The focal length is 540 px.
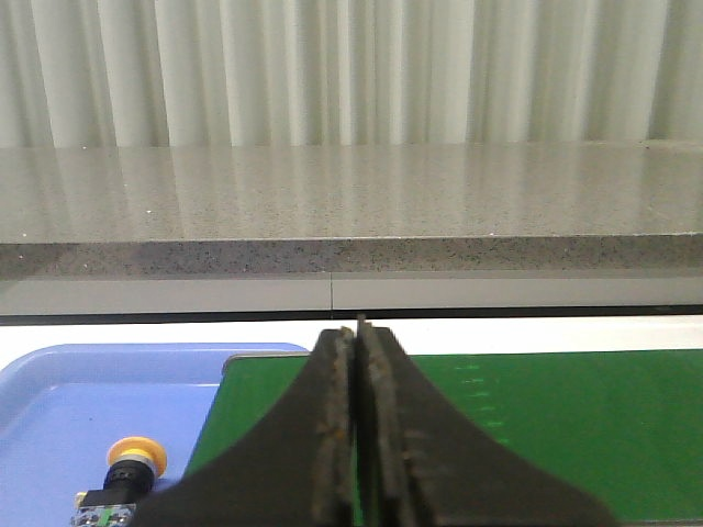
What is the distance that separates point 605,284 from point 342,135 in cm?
65.2

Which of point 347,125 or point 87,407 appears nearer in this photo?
point 87,407

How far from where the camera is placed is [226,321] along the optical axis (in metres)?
0.59

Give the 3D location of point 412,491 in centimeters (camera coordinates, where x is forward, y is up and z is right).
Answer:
(6.4, -3.0, 0.7)

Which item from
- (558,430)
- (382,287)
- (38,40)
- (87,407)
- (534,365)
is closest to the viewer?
(558,430)

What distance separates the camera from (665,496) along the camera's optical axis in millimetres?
261

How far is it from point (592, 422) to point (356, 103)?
0.86 m

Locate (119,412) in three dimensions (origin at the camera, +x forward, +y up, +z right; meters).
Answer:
(0.435, -0.139, -0.187)

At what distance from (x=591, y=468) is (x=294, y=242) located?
35.0cm

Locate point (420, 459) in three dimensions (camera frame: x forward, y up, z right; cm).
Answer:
(6.7, -2.7, 0.8)

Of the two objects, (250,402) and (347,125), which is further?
(347,125)

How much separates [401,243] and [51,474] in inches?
13.92

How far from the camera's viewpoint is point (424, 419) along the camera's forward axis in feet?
0.26

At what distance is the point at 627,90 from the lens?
3.385 ft

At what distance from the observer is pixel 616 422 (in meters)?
0.31

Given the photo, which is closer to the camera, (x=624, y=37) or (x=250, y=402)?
(x=250, y=402)

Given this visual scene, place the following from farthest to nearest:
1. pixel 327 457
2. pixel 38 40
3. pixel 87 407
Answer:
pixel 38 40 > pixel 87 407 > pixel 327 457

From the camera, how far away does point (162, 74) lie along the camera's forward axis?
3.361 feet

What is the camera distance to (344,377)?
98 millimetres

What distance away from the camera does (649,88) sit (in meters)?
1.02

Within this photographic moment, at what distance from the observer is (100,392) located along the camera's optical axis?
0.46 meters

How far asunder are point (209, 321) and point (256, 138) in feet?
1.83

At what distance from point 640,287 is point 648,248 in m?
0.05
